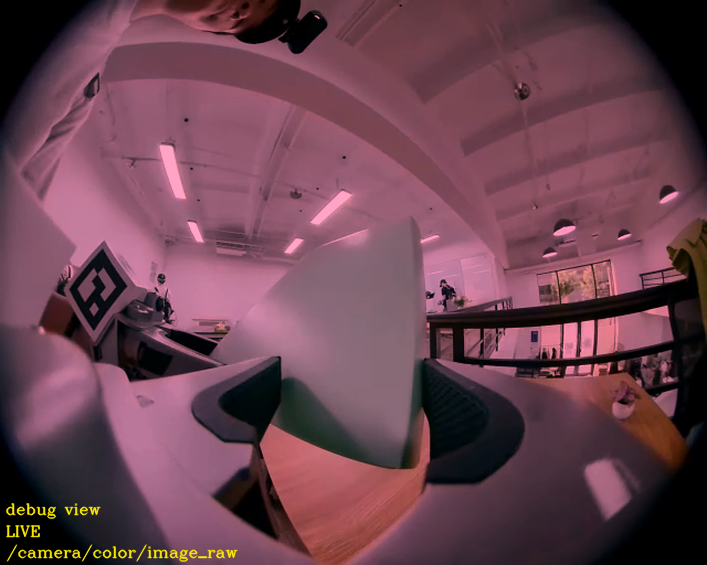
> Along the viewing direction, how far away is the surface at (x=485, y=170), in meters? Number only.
2.57
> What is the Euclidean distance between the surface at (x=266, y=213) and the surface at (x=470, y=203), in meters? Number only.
4.43
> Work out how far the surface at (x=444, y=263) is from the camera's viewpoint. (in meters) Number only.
5.18
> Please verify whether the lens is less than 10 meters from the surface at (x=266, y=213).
Yep
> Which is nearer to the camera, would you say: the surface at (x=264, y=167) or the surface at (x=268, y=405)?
surface at (x=268, y=405)
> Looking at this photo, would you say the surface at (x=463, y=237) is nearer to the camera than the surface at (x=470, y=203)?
Nope
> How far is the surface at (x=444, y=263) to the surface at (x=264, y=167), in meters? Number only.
5.57
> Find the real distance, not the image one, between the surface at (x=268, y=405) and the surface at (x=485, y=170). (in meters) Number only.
4.43
